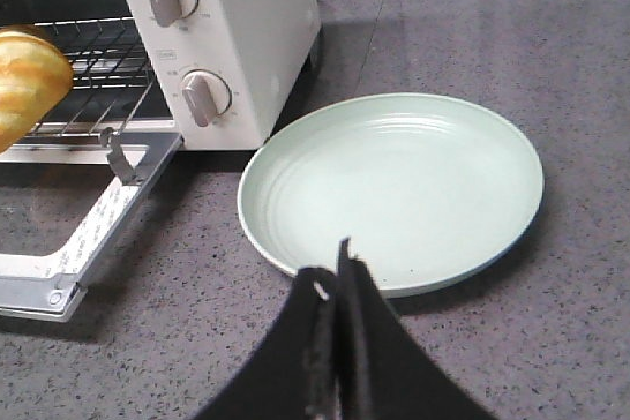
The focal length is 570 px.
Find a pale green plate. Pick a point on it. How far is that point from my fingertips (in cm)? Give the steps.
Where the fingertips would meet: at (337, 308), depth ≈ 11.7 cm
Pale green plate: at (395, 189), depth ≈ 39.1 cm
Ahead = object depth - fingertip depth = 39.1 - 11.7 = 27.4 cm
Right of the fingertips ≈ 4.7 cm
Down from the fingertips ≈ -0.6 cm
Total distance = √(ahead² + right² + down²) = √(27.4² + 4.7² + (-0.6)²) = 27.8 cm
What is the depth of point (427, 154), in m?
0.415
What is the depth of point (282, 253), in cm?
35.2
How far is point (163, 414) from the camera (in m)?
0.290
